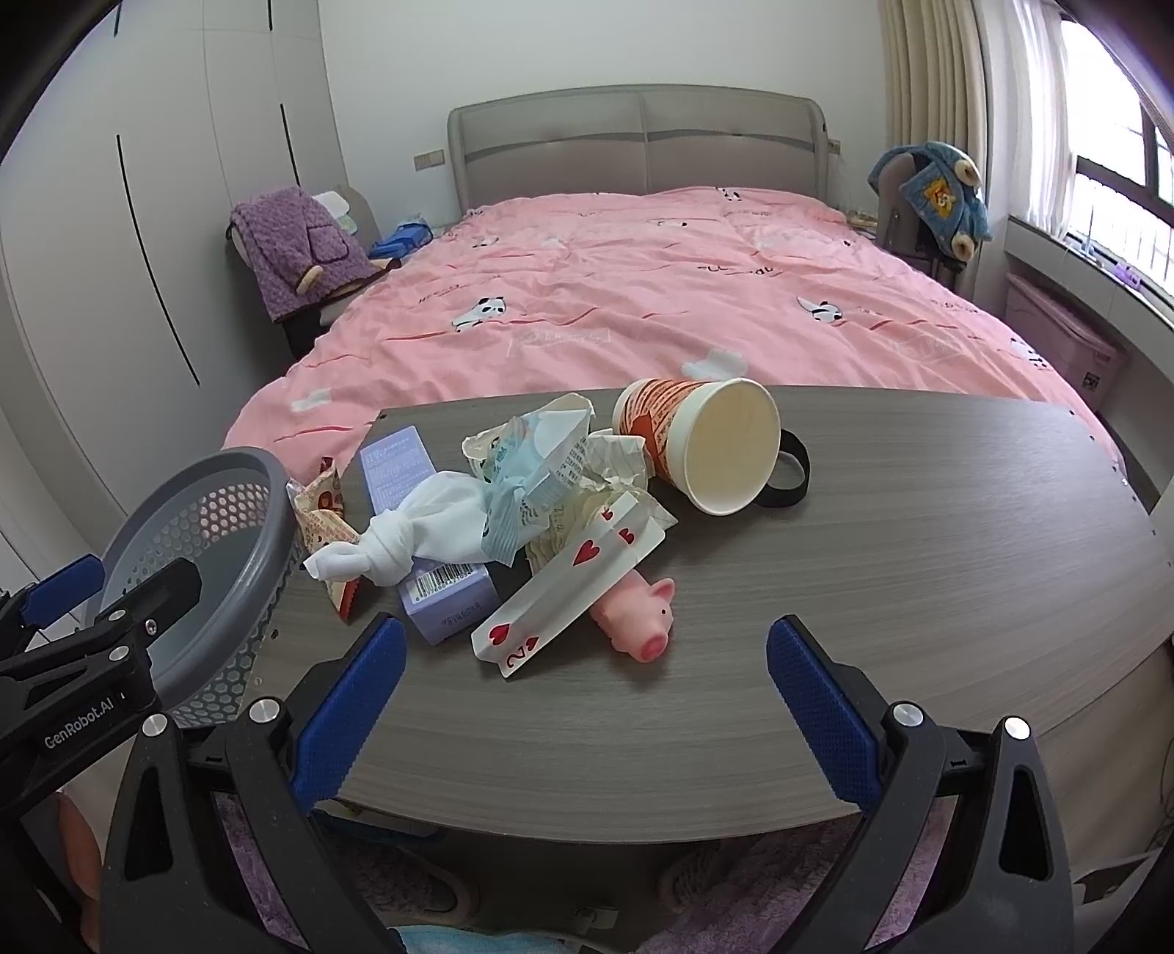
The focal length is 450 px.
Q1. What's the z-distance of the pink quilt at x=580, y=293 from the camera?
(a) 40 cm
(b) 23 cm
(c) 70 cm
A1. c

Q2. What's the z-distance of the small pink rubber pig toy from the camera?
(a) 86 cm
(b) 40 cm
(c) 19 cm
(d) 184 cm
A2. c

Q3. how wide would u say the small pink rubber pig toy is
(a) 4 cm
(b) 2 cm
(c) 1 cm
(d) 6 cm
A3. a

